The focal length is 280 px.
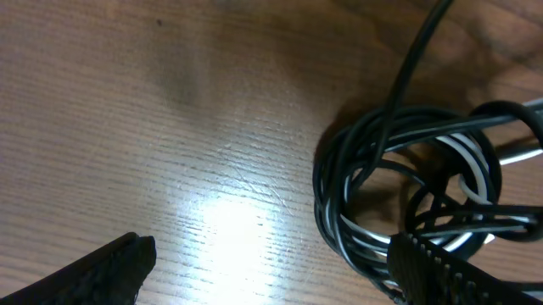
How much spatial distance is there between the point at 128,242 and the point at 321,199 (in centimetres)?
8.8

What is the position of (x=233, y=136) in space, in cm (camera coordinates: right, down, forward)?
(-2.1, -0.8, 14.3)

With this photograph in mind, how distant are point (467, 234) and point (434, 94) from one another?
0.224 ft

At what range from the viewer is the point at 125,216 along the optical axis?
0.509 feet

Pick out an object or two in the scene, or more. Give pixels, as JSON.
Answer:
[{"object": "cables", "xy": [406, 195]}]

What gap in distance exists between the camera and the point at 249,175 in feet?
0.491

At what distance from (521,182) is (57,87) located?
0.827 feet

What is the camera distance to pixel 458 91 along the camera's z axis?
0.455 ft

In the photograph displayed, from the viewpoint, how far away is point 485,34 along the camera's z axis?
0.431 feet

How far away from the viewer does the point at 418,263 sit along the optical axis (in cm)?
8.8

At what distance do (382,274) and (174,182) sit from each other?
0.381 ft

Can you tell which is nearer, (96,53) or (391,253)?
(391,253)

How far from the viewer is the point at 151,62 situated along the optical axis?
0.132 m

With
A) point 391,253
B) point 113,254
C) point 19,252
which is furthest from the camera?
point 19,252

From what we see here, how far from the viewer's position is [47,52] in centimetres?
13.0

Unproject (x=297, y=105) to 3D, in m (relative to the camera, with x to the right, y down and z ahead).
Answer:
(0.012, -0.024, 0.139)

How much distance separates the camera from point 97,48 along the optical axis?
0.427ft

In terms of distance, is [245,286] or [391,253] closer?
[391,253]
